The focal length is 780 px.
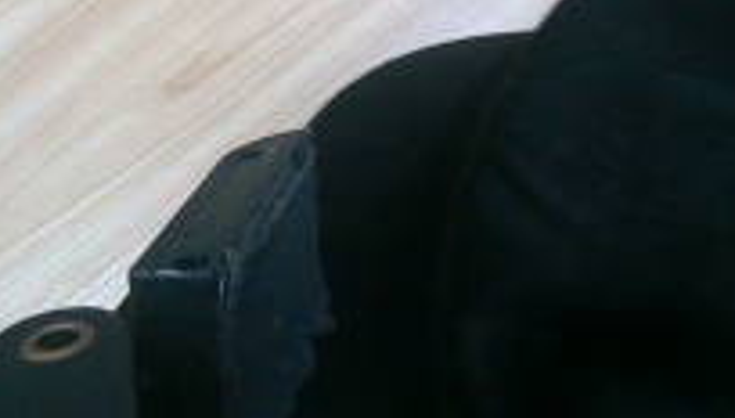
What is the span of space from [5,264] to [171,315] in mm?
165

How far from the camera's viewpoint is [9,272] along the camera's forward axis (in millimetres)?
220

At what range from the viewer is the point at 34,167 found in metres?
0.232

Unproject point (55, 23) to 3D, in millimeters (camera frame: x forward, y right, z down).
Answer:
(252, -95, -58)

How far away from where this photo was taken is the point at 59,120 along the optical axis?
0.779 ft

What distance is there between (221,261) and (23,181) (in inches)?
6.93

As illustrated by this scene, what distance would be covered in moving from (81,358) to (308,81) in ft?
0.574

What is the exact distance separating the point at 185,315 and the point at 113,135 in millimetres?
172

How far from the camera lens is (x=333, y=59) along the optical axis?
24.0cm

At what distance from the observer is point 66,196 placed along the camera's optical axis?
0.747 feet

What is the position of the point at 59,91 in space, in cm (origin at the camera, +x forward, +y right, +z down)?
(24.2, -9.0, -3.5)

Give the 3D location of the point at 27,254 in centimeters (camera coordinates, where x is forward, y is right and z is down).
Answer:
(22.1, -9.0, 1.2)

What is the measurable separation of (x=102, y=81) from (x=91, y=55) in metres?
0.010

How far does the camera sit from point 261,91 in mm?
237

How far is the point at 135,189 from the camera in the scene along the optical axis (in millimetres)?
227

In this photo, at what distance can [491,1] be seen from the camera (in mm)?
244

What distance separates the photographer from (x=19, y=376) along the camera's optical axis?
0.068 meters
